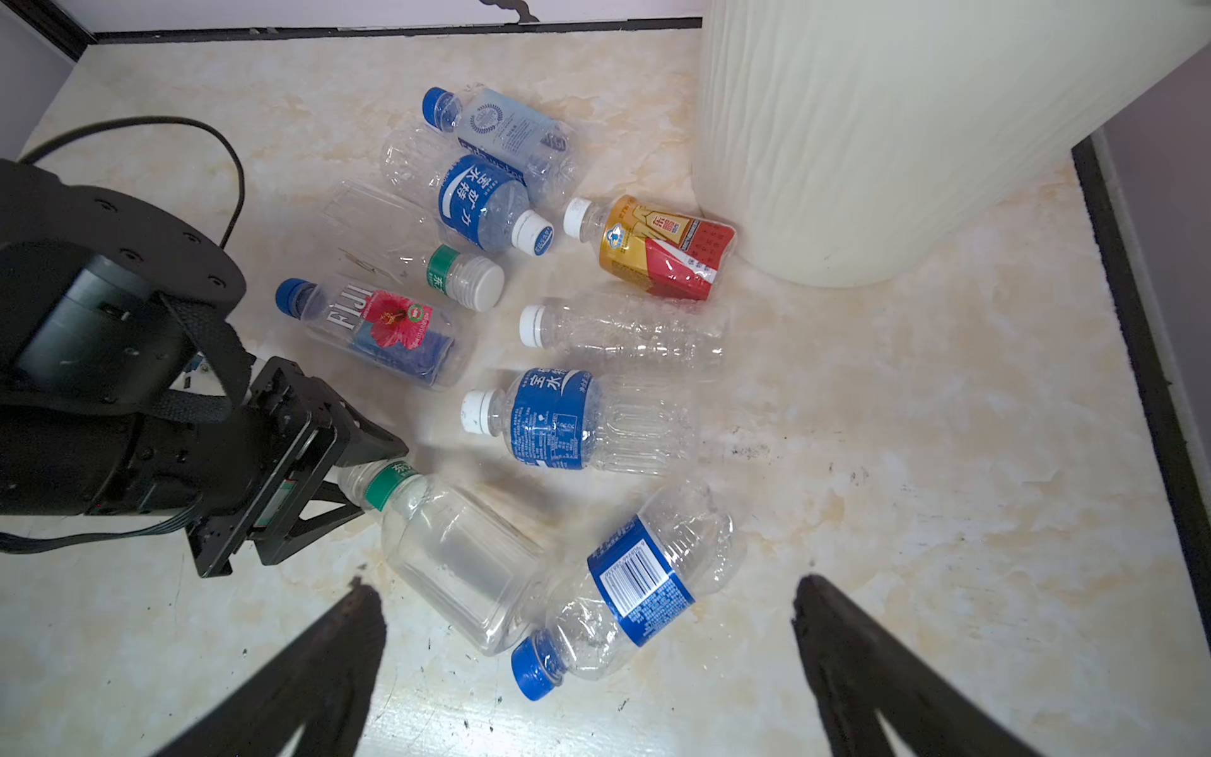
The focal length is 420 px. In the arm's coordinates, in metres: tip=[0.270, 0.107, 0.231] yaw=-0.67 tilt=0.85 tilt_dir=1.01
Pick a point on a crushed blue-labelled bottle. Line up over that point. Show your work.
Crushed blue-labelled bottle: pixel (642, 577)
Spot straight below the gripper: (620, 562)
Gap right in the picture ~ 0.013 m
Gap up in the picture ~ -0.007 m
Picture right, in the arm's axes = (cos(yaw), sin(yaw)) = (cos(-0.67), sin(-0.67)) = (0.784, -0.621)
Picture up, in the arm's axes = (-sin(yaw), cos(yaw)) = (0.621, 0.784)
Move = gap right * picture right + gap up * picture up = 0.013 * (0.784, -0.621) + (-0.007) * (0.621, 0.784) = (0.006, -0.014) m
Goal = tip + move = (0.270, 0.107) + (0.006, -0.014) = (0.276, 0.093) m
Distance to move = sqrt(0.006**2 + (-0.014)**2) = 0.015 m
Lined up to begin with (within 0.02 m)? 0.015 < 0.02, so yes
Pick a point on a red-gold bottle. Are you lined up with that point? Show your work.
Red-gold bottle: pixel (661, 245)
Spot straight below the gripper: (620, 562)
Gap right in the picture ~ 0.037 m
Gap up in the picture ~ 0.196 m
Picture right, in the arm's axes = (cos(yaw), sin(yaw)) = (cos(-0.67), sin(-0.67)) = (0.784, -0.621)
Picture up, in the arm's axes = (-sin(yaw), cos(yaw)) = (0.621, 0.784)
Move = gap right * picture right + gap up * picture up = 0.037 * (0.784, -0.621) + 0.196 * (0.621, 0.784) = (0.151, 0.131) m
Goal = tip + move = (0.270, 0.107) + (0.151, 0.131) = (0.421, 0.238) m
Distance to move = sqrt(0.151**2 + 0.131**2) = 0.200 m
Lined up (within 0.02 m)? 0.200 >= 0.02, so no
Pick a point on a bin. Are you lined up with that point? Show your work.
Bin: pixel (885, 132)
Spot straight below the gripper: (620, 562)
Gap right in the picture ~ 0.138 m
Gap up in the picture ~ 0.180 m
Picture right, in the arm's axes = (cos(yaw), sin(yaw)) = (cos(-0.67), sin(-0.67)) = (0.784, -0.621)
Picture up, in the arm's axes = (-sin(yaw), cos(yaw)) = (0.621, 0.784)
Move = gap right * picture right + gap up * picture up = 0.138 * (0.784, -0.621) + 0.180 * (0.621, 0.784) = (0.220, 0.055) m
Goal = tip + move = (0.270, 0.107) + (0.220, 0.055) = (0.490, 0.162) m
Distance to move = sqrt(0.220**2 + 0.055**2) = 0.227 m
Lined up (within 0.02 m)? 0.227 >= 0.02, so no
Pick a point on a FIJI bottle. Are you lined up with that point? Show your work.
FIJI bottle: pixel (386, 327)
Spot straight below the gripper: (620, 562)
Gap right in the picture ~ -0.171 m
Gap up in the picture ~ 0.153 m
Picture right, in the arm's axes = (cos(yaw), sin(yaw)) = (cos(-0.67), sin(-0.67)) = (0.784, -0.621)
Picture up, in the arm's axes = (-sin(yaw), cos(yaw)) = (0.621, 0.784)
Move = gap right * picture right + gap up * picture up = -0.171 * (0.784, -0.621) + 0.153 * (0.621, 0.784) = (-0.039, 0.226) m
Goal = tip + move = (0.270, 0.107) + (-0.039, 0.226) = (0.231, 0.333) m
Distance to move = sqrt((-0.039)**2 + 0.226**2) = 0.229 m
Lined up (within 0.02 m)? 0.229 >= 0.02, so no
